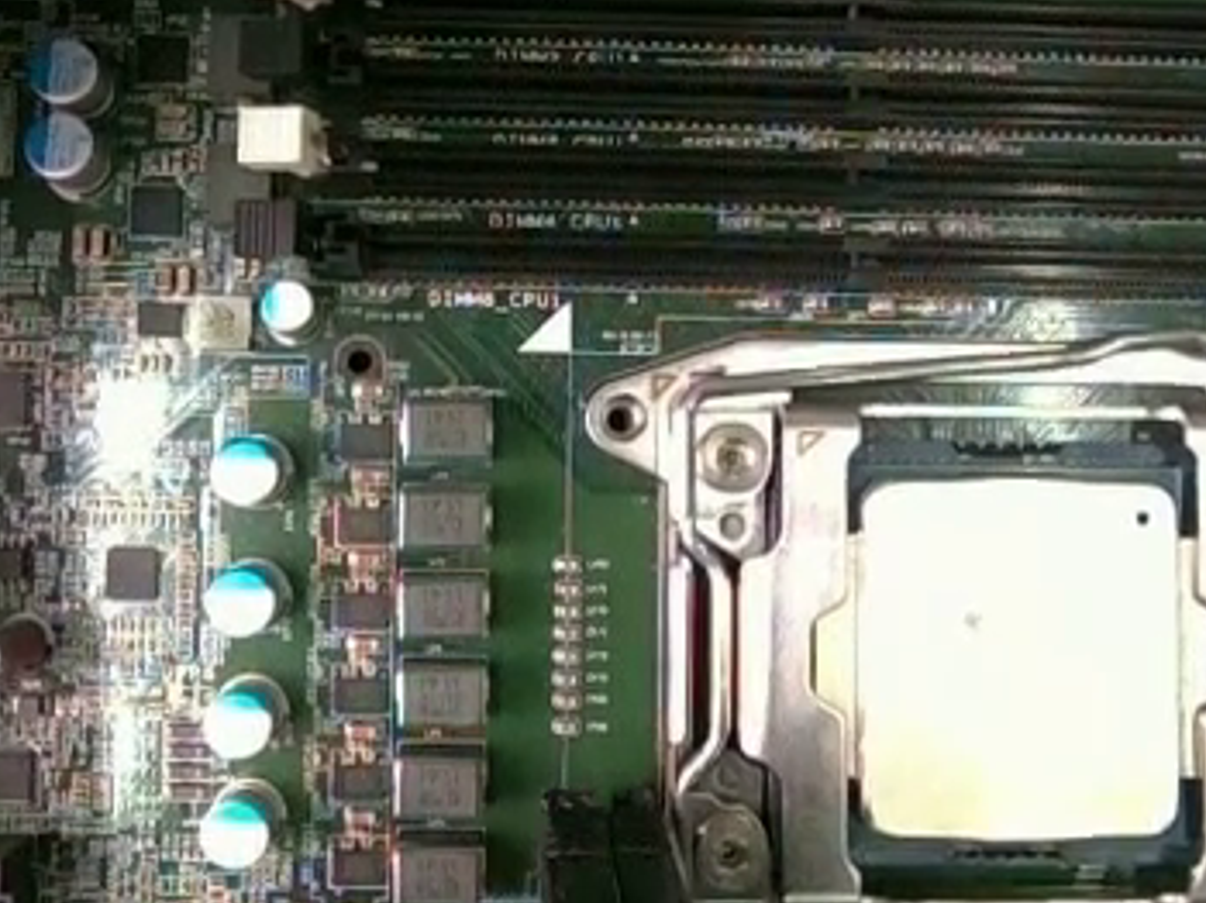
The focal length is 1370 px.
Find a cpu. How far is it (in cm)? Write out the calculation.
Position in the image: (1025, 660)
Opposite edges: (1016, 477), (1016, 839)
Size in pixels = 839 - 477 = 362 px
Actual size ≈ 4.3 cm
Depth = focal length · actual size / size in pixels = 1370 · 4.3 / 362 = 16.3 cm
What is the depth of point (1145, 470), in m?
0.17
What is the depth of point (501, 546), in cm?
16.9
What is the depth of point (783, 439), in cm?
16.4
